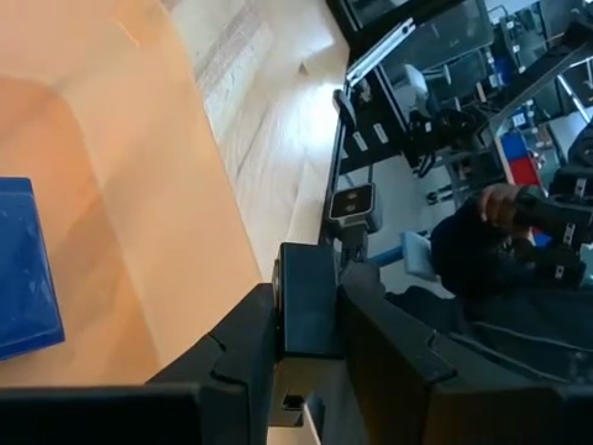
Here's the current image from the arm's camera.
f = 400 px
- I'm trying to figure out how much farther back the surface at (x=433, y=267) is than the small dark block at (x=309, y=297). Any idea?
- The surface at (x=433, y=267) sits 78.8 cm further back.
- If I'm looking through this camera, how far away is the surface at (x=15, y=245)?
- Maybe 12.6 cm.
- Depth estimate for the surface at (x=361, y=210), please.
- It's 37.0 cm away.
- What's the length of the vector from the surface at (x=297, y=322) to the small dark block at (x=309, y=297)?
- My estimate is 0.7 cm.
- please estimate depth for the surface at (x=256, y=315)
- Depth: 8.3 cm.
